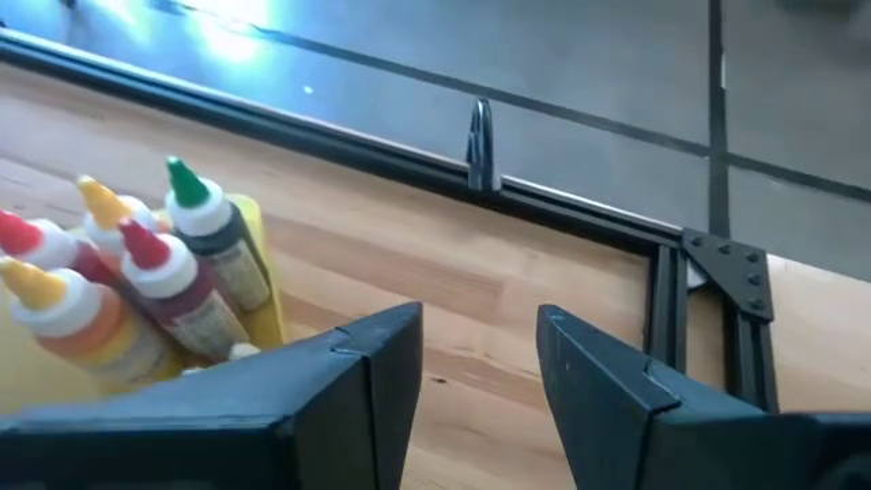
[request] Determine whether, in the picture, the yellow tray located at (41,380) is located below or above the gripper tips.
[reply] below
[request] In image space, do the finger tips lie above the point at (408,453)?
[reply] yes
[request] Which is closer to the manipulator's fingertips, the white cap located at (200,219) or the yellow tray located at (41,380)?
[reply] white cap
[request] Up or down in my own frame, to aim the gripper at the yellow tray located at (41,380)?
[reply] down
